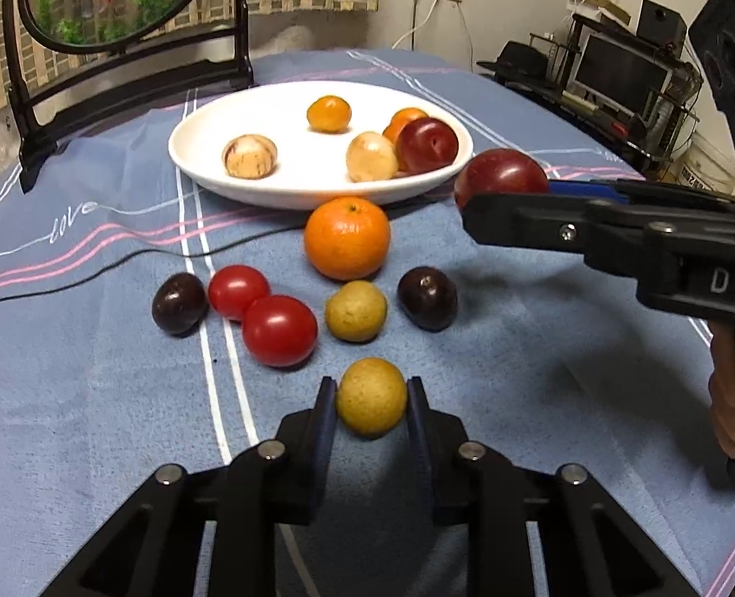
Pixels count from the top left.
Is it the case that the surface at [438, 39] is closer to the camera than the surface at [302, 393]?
No.

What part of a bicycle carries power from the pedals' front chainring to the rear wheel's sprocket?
The chain

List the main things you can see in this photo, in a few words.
Assorted small fruits, white plate, black grippers, mirror, monitor, blue tablecloth

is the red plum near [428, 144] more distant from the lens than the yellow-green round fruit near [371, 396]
Yes.

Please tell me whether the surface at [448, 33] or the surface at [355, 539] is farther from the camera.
surface at [448, 33]

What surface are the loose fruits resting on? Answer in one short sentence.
They are resting on a blue cloth with white and pink lines.

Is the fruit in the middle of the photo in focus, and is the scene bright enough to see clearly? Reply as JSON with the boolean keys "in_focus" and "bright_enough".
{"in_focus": true, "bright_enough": true}

